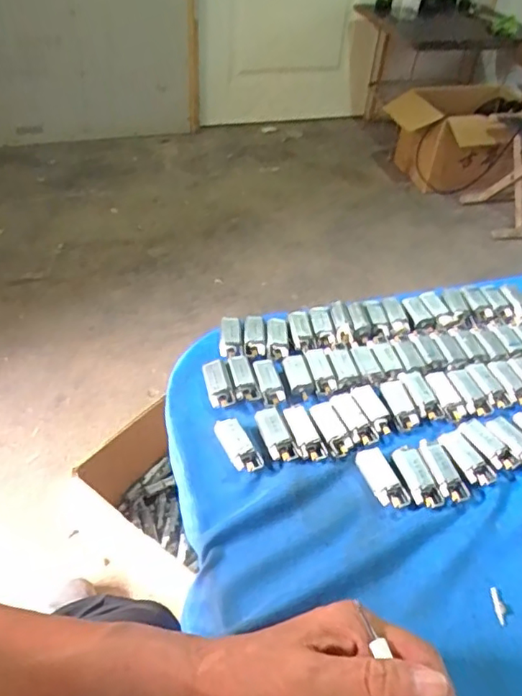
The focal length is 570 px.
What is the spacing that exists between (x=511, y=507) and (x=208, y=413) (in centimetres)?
23.0

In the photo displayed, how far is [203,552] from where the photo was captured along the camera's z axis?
36.6 cm

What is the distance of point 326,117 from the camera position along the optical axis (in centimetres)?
241.5

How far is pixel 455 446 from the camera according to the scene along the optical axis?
0.43m

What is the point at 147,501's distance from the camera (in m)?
1.05

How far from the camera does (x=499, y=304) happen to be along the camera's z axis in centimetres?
55.5

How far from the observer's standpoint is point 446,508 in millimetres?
396

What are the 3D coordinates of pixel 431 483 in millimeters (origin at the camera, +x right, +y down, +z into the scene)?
(119, 95, 401)

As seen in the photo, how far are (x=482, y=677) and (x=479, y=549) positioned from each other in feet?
0.26

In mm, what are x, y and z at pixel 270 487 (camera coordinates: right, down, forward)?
(7, 98, 400)

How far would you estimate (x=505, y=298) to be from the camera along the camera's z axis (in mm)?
563

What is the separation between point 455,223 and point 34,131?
1.52 m

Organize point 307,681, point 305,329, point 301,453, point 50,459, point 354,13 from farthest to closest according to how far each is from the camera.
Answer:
1. point 354,13
2. point 50,459
3. point 305,329
4. point 301,453
5. point 307,681

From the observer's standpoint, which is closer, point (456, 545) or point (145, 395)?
point (456, 545)

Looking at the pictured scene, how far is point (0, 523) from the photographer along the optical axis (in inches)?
42.30

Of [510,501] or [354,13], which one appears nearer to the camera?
[510,501]

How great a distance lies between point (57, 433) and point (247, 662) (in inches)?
41.18

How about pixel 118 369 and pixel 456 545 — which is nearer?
pixel 456 545

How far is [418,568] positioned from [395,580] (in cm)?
1.8

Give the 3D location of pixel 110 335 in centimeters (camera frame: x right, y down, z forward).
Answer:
(-38.3, -3.2, 144.5)

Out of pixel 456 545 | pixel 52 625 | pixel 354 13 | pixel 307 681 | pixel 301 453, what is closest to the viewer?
pixel 307 681

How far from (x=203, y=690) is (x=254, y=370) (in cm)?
25.5

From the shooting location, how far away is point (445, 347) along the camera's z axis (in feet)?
1.66
